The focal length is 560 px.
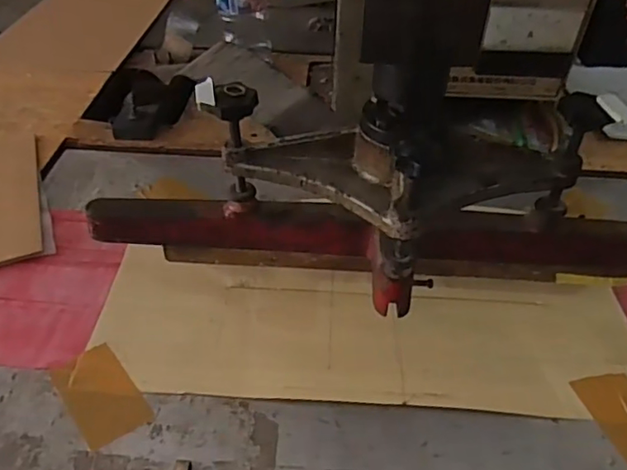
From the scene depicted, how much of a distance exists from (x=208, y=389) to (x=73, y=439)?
9.9cm

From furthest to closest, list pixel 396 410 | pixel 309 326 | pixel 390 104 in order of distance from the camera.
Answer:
pixel 309 326, pixel 396 410, pixel 390 104

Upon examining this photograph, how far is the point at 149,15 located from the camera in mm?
983

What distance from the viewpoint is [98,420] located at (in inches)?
16.16

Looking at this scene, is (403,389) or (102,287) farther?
(102,287)

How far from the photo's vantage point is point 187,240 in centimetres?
45.8

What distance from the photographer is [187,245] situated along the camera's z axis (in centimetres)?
46.8

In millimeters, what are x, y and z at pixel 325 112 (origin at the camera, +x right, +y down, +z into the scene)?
(10, -105, 473)

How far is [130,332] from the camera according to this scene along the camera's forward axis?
0.468 meters

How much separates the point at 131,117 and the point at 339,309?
0.386 meters

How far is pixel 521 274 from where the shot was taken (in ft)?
1.567

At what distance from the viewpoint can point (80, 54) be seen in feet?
2.849

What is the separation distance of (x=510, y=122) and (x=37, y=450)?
612 millimetres

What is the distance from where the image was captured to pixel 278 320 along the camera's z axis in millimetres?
483

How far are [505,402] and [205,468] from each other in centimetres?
22.5

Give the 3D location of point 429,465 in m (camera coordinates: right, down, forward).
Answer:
(0.078, 0.157, 0.392)

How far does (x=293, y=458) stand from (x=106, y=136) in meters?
0.481

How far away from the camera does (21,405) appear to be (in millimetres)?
420

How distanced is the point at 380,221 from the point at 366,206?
1.5 centimetres

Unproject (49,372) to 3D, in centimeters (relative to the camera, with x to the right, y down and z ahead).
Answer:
(-20.8, 10.8, 44.0)

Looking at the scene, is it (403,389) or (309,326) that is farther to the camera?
(309,326)

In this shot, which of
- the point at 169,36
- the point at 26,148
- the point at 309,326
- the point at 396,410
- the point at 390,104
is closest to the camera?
the point at 390,104

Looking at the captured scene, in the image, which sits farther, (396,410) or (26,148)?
(26,148)
